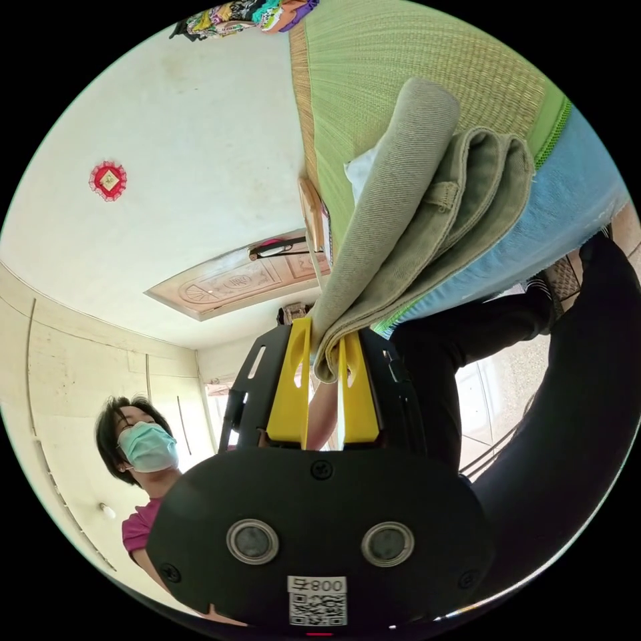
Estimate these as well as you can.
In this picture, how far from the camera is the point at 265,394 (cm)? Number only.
7.0
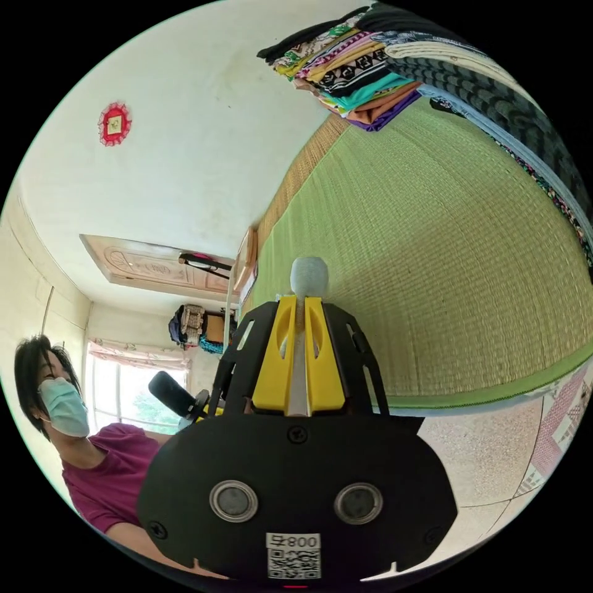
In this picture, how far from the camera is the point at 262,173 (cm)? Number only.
83.3
